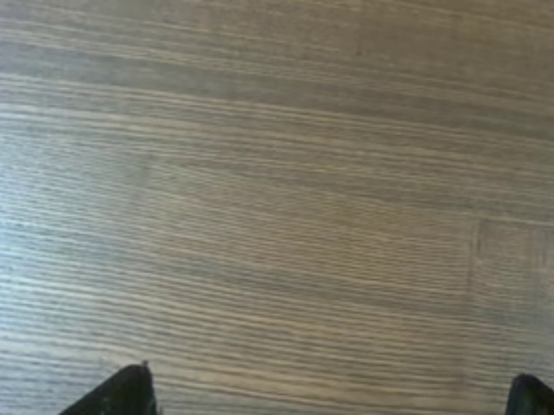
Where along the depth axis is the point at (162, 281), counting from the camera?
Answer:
Roughly 0.295 meters
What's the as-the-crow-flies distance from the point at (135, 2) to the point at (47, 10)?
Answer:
Roughly 0.041 meters
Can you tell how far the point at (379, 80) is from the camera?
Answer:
Roughly 0.321 meters
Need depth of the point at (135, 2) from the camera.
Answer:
Roughly 0.316 meters
